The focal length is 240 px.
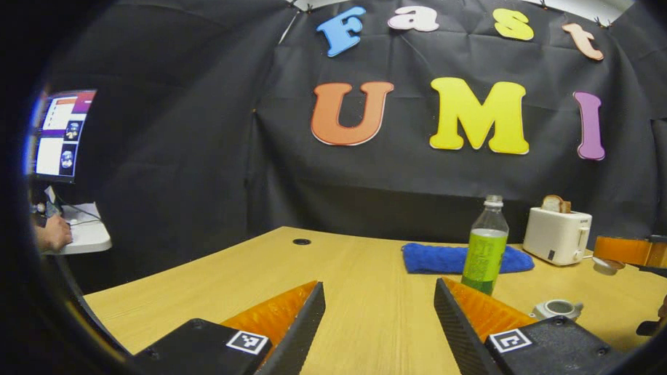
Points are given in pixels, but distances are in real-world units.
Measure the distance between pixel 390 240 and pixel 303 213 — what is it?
0.306m

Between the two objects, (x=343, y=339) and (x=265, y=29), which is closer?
(x=343, y=339)

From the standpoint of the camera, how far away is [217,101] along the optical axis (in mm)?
667

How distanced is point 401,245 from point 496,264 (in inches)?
14.90

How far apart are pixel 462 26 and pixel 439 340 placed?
103.6cm

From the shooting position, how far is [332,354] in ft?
0.628

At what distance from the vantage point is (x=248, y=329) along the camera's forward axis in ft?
0.284

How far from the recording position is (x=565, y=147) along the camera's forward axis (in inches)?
17.32

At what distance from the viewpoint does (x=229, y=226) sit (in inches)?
28.91

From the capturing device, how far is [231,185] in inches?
29.16

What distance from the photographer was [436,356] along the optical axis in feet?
0.560

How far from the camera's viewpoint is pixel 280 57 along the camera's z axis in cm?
82.7

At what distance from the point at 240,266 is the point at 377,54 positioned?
0.846 meters

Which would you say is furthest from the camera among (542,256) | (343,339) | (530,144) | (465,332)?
(530,144)

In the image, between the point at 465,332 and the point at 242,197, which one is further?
the point at 242,197

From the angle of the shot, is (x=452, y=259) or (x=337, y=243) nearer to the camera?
(x=452, y=259)

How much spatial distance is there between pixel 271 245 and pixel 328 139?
0.403m

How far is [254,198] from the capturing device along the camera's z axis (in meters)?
0.796

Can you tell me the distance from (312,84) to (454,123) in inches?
20.62

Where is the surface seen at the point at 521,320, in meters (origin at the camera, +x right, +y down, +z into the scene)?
(0.084, 0.073, 0.064)

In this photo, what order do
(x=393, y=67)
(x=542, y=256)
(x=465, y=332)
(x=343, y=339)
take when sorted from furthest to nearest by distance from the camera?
(x=393, y=67)
(x=542, y=256)
(x=343, y=339)
(x=465, y=332)

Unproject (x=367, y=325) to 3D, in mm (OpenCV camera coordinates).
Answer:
(35, 203, 249)

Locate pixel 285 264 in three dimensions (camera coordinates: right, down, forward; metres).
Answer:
(-0.104, 0.178, 0.450)
